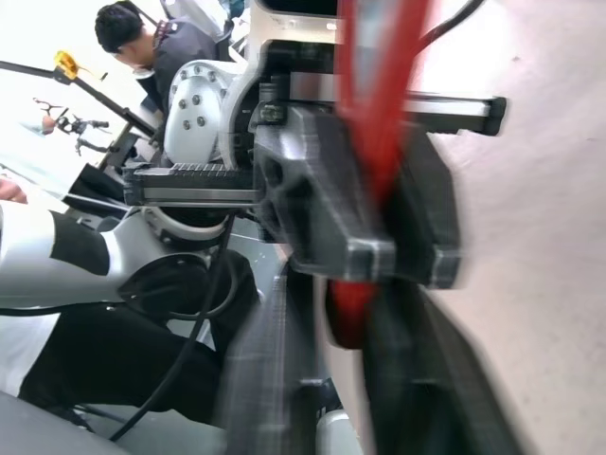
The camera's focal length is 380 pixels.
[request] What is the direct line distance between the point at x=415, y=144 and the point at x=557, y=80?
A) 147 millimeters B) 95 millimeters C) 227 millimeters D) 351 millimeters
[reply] C) 227 millimeters
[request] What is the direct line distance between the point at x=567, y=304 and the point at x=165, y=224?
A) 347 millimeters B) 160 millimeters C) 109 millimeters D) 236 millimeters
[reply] D) 236 millimeters
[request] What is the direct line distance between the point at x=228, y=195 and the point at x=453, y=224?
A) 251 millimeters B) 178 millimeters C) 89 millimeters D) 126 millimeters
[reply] C) 89 millimeters
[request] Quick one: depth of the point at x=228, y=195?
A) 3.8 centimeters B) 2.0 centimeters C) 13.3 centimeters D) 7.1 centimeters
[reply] C) 13.3 centimeters
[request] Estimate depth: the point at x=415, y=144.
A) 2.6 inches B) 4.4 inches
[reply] A) 2.6 inches
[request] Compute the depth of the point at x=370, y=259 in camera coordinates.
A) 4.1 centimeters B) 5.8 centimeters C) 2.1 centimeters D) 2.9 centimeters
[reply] B) 5.8 centimeters
